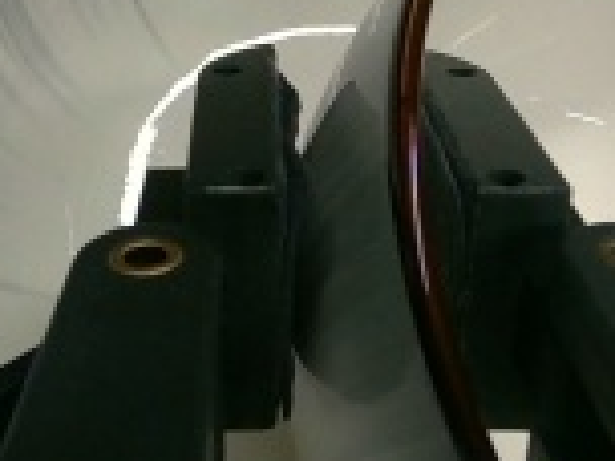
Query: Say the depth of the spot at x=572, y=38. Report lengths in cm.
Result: 14.1 cm.
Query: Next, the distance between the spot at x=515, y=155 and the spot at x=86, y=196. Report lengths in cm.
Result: 7.0 cm.
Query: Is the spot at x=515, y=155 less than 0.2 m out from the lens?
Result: Yes.
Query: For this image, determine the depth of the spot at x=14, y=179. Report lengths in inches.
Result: 4.7 in.
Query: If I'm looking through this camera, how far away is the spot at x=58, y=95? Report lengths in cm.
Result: 12.6 cm.
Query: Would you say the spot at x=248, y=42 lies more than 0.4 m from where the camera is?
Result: No.
